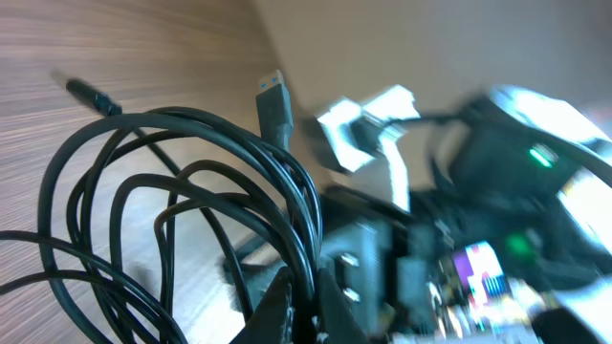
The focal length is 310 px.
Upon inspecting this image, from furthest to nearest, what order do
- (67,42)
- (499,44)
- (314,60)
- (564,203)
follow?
1. (314,60)
2. (499,44)
3. (67,42)
4. (564,203)

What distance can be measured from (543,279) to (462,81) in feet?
2.240

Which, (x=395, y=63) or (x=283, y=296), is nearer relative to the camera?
(x=283, y=296)

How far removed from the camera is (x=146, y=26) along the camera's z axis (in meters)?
0.453

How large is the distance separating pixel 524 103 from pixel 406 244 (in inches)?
4.24

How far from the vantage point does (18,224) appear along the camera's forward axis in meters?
0.253

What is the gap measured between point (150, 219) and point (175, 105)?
192 mm

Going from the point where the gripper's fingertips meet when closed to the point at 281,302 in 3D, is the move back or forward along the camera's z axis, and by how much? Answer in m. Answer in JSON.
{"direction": "back", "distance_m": 0.026}

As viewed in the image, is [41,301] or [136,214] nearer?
[41,301]

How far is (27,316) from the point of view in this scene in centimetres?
24.0

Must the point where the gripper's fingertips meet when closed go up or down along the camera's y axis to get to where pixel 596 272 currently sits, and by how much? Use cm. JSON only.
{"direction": "down", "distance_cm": 3.3}

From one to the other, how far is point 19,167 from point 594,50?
1.024 metres

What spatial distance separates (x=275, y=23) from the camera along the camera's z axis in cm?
86.3

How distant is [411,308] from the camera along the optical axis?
170 mm

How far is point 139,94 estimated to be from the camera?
0.403m

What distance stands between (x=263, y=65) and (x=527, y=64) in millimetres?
635

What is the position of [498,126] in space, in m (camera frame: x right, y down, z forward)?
(0.106, -0.026, 0.170)

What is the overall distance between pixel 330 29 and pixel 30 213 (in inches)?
30.18

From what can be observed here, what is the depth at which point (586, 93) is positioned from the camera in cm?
71.8

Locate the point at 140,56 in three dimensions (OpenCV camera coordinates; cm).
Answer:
(-22.9, -16.0, 42.4)

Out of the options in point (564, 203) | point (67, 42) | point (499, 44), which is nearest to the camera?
point (564, 203)

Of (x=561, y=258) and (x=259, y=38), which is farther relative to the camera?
(x=259, y=38)

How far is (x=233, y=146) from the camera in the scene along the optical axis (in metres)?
0.094

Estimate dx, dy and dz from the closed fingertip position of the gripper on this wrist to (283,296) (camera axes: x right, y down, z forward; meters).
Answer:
(-0.004, -0.005, -0.024)

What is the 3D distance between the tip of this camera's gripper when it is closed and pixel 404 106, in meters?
0.125

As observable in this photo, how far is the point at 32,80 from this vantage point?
294mm

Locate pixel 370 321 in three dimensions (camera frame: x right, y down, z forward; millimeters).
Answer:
(35, 81, 168)
